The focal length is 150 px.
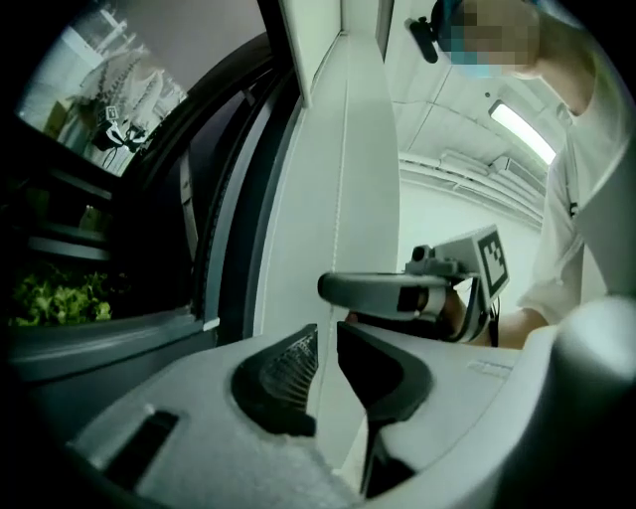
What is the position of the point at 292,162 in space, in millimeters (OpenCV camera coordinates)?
(-56, -181, 268)

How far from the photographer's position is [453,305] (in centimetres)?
10.1

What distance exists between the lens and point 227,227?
203 mm

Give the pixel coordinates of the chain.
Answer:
[336,235]

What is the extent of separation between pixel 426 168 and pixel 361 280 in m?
2.073

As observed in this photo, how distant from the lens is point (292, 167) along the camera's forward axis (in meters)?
0.267

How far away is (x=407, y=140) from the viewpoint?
1438 millimetres

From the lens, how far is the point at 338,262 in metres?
0.238

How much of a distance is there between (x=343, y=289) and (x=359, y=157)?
0.266m

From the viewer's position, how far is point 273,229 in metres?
0.252

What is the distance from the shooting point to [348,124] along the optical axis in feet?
0.878

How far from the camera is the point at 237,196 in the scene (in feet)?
0.693

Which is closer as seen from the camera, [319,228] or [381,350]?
[381,350]

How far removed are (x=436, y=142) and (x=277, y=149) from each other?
2.167 metres

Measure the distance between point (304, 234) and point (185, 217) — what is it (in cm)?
22.5

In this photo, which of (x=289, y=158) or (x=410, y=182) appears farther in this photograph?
(x=410, y=182)

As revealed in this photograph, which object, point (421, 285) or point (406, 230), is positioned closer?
point (421, 285)

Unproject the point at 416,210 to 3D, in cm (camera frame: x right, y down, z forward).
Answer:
(125.5, -56.6, 172.8)
